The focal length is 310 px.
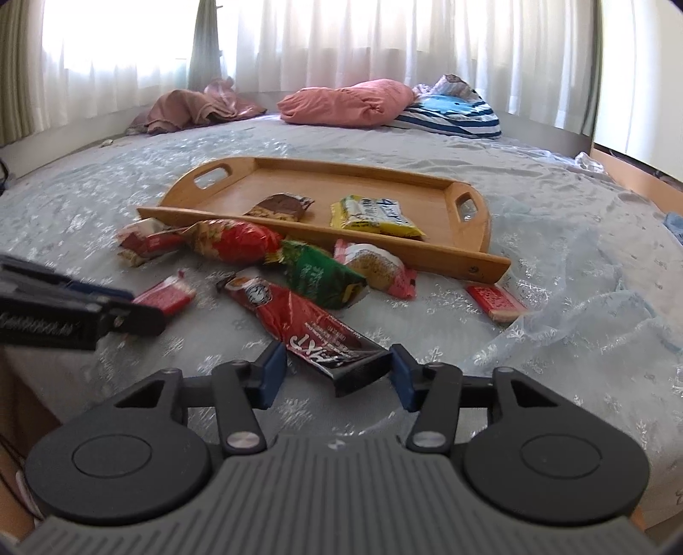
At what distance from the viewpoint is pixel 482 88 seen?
1.37 m

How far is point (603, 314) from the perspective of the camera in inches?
7.33

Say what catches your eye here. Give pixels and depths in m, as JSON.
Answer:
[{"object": "long red snack pack", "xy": [307, 324], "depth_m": 0.154}]

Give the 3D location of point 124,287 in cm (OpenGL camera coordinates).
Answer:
(-17.5, -1.2, -22.0)

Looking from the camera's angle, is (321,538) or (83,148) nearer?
(321,538)

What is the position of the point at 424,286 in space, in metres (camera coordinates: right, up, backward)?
(0.068, -0.011, -0.243)

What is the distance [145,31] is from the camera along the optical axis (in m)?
1.07

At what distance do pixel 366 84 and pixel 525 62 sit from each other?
926 millimetres

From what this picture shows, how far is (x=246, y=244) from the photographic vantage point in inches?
8.97

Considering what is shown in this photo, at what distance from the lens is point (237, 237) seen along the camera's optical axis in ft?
0.75

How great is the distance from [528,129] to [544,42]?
552mm

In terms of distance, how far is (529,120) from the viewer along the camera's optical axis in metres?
1.37

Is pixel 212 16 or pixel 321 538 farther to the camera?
pixel 212 16

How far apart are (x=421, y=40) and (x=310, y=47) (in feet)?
2.02

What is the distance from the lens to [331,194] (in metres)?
0.40

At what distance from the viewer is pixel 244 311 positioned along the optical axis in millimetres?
207

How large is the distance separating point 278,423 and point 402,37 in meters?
1.85

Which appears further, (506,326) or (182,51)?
(182,51)
